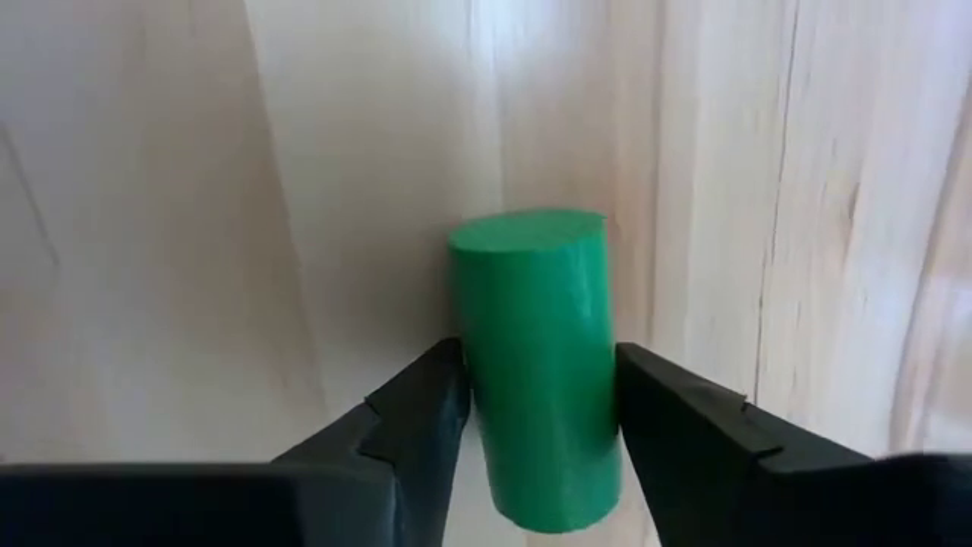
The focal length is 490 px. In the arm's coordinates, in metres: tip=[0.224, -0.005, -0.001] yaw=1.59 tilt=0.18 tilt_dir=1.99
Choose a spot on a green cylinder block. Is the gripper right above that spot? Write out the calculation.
Green cylinder block: pixel (535, 365)
Going straight down, the gripper lands at: (545, 361)
Error right in the picture ≈ -0.007 m
Error up in the picture ≈ 0.009 m
Picture right, in the arm's axes = (cos(yaw), sin(yaw)) = (cos(1.59), sin(1.59)) = (-0.019, 1.000)
Picture up, in the arm's axes = (-sin(yaw), cos(yaw)) = (-1.000, -0.019)
Move = error right · picture right + error up · picture up = -0.007 · (-0.019, 1.000) + 0.009 · (-1.000, -0.019) = (-0.009, -0.007) m
Target = tip + move = (0.224, -0.005) + (-0.009, -0.007) = (0.215, -0.012) m
Distance to move = √((-0.009)² + (-0.007)²) = 0.011 m
Lined up (within 0.02 m)? 0.011 < 0.02, so yes
